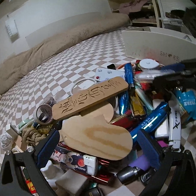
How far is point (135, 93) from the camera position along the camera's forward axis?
0.186 m

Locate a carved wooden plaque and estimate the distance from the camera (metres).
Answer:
[89,98], 0.179 metres

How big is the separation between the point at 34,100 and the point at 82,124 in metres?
0.301

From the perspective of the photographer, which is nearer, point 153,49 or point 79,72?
point 153,49

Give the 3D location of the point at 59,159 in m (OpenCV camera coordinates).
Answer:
(-0.053, 0.083, 0.099)

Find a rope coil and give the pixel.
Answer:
(32, 135)

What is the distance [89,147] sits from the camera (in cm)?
9.6

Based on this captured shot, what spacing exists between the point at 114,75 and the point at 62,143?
0.644 ft

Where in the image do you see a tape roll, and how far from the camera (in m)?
(43, 113), 0.179 m

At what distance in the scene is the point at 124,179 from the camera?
0.257 feet

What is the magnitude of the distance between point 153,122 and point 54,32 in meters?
1.313

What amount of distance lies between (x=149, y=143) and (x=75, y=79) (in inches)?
11.37

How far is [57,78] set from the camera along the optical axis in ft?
1.186

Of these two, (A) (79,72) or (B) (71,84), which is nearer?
(B) (71,84)

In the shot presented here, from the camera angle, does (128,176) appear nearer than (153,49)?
Yes

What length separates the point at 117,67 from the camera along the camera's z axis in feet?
0.948

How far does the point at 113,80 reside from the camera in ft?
0.654

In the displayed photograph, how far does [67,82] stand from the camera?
0.311m

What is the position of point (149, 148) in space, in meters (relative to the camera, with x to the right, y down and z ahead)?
(0.050, 0.048, 0.070)

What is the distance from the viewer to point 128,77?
204mm
